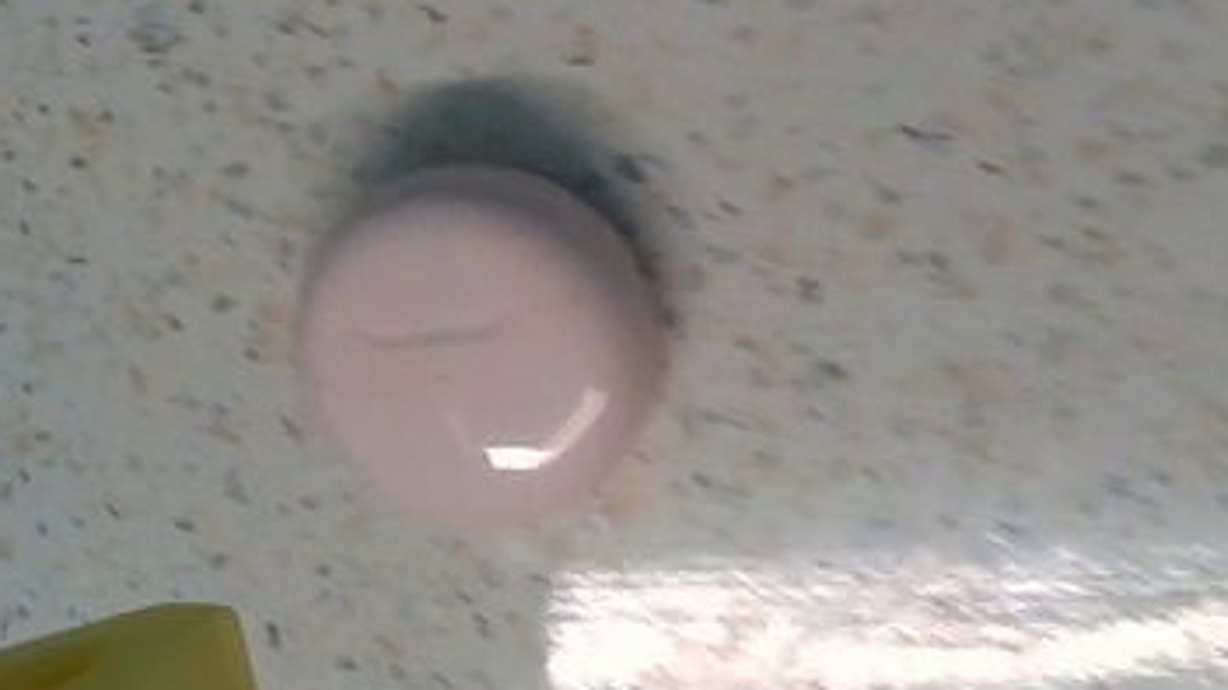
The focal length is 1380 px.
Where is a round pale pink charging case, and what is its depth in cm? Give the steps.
Location: (477, 316)
Opposite edges: (355, 215), (607, 468)
Apparent span = √((607 - 355)² + (468 - 215)²) = 357 px
Actual span ≈ 4.7 cm
Depth = focal length × actual span / apparent span = 1380 × 4.7 / 357 = 18.2 cm
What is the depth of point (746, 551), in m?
0.195
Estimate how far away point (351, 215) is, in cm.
17.8
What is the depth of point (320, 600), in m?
0.210
